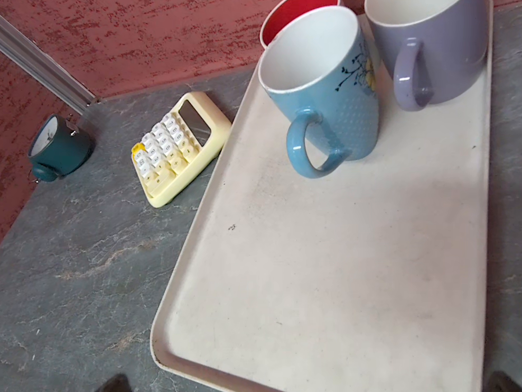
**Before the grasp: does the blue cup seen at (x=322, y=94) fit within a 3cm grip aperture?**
no

